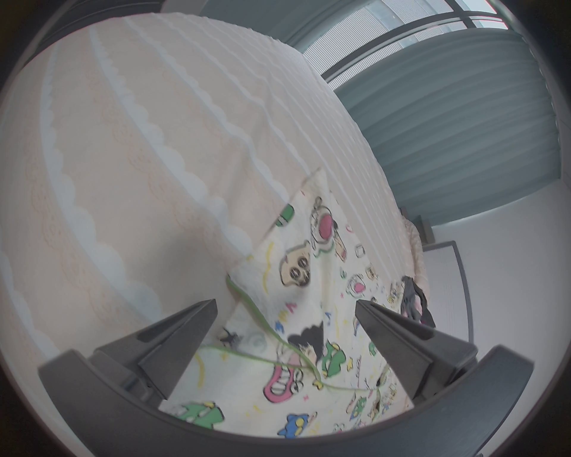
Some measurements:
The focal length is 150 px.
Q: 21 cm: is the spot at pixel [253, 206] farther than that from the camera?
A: nope
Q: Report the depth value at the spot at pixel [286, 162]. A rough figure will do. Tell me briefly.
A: It's 19 cm away.
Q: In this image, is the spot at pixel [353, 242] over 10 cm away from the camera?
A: yep
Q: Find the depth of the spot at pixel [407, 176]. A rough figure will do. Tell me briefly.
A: The camera is 115 cm from the spot at pixel [407, 176].
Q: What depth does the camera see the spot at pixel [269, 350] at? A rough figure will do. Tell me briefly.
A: Maybe 11 cm.
